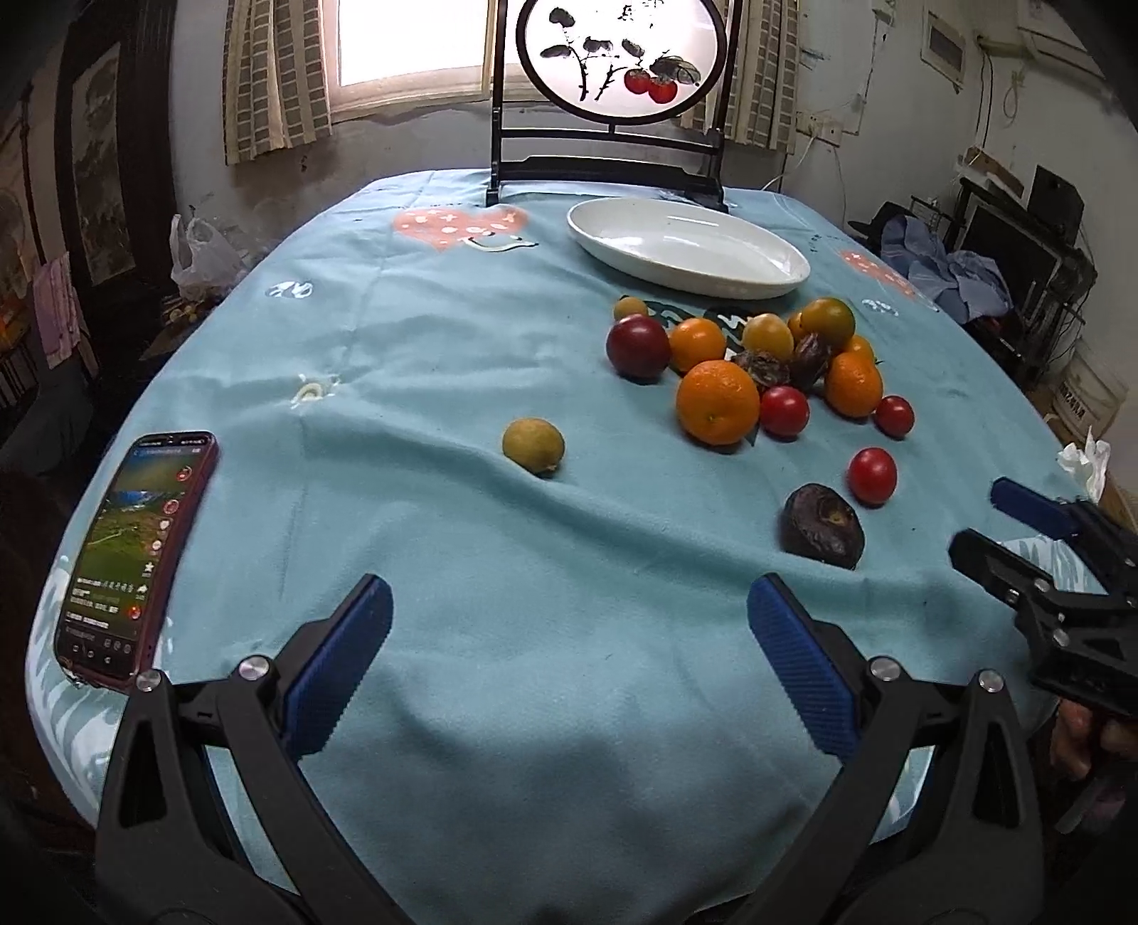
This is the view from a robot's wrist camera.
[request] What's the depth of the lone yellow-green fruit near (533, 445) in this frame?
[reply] approximately 19.6 cm
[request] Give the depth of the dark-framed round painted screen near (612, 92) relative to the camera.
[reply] approximately 48.4 cm
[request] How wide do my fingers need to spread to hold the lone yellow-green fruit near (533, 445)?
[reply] approximately 2.9 cm
